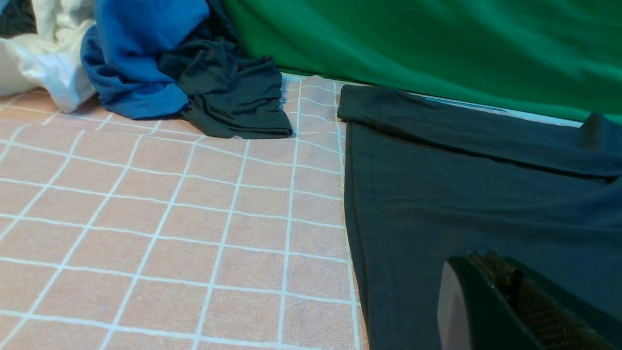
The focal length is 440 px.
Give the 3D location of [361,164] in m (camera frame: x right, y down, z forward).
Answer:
(0.052, -0.017, 0.461)

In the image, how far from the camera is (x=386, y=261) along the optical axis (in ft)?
1.118

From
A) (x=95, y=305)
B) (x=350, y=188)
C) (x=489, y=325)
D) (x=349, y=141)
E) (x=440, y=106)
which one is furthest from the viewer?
(x=440, y=106)

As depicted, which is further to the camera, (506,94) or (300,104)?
(506,94)

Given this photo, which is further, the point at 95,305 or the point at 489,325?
the point at 95,305

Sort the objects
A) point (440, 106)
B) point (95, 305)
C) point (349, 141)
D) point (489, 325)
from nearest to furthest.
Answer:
point (489, 325) → point (95, 305) → point (349, 141) → point (440, 106)

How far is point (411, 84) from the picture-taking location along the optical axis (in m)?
0.665

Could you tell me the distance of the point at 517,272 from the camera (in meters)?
0.104

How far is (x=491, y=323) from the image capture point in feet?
0.289

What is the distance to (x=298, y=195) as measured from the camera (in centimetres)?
40.3

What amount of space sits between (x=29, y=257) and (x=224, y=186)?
156 mm

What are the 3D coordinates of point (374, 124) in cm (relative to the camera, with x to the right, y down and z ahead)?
(7.6, -6.8, 53.0)

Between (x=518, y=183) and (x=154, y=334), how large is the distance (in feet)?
1.293

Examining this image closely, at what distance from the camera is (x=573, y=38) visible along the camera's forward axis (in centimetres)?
62.1

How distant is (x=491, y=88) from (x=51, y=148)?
1.913ft

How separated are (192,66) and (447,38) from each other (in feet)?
1.174

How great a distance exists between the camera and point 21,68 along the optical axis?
428 mm

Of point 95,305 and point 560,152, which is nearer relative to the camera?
point 95,305

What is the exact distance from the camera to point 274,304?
0.968 ft

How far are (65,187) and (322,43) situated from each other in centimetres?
40.3

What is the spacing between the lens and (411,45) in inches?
25.05

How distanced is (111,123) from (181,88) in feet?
0.293

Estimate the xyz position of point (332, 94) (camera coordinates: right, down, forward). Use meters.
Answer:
(0.028, -0.121, 0.616)
